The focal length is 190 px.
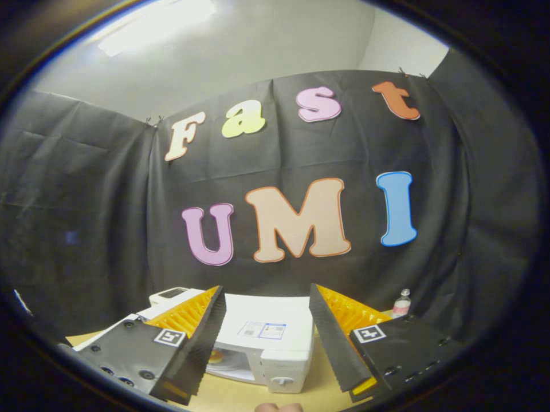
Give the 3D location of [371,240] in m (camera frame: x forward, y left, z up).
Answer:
(0.580, -0.347, -0.135)

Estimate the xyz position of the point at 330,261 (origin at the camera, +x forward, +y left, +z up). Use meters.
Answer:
(0.617, -0.203, -0.229)

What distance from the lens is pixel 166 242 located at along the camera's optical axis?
837 millimetres

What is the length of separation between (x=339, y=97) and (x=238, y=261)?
2.988ft

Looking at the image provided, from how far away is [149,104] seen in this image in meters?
1.020

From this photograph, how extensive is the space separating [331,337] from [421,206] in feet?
2.272

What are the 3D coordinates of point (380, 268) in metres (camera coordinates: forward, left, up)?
(0.565, -0.395, -0.258)

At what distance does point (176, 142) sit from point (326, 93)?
0.842m

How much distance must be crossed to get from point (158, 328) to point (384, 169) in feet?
2.388

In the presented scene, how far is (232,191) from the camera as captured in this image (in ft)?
2.414

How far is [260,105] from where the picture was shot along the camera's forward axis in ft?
2.415

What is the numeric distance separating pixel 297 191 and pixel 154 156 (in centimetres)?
92.5

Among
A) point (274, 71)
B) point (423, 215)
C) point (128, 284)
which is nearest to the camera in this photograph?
point (423, 215)

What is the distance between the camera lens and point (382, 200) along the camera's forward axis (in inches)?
22.61

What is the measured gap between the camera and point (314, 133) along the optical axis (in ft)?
2.156

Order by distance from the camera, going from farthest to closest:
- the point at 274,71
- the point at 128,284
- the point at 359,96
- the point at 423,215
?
the point at 274,71 → the point at 128,284 → the point at 359,96 → the point at 423,215

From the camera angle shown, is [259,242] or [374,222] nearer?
[374,222]

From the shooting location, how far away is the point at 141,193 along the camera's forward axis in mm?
886

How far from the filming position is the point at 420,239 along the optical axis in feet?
1.710

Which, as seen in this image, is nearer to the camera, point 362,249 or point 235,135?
point 362,249

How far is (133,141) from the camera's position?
840 millimetres

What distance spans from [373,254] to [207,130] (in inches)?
38.32
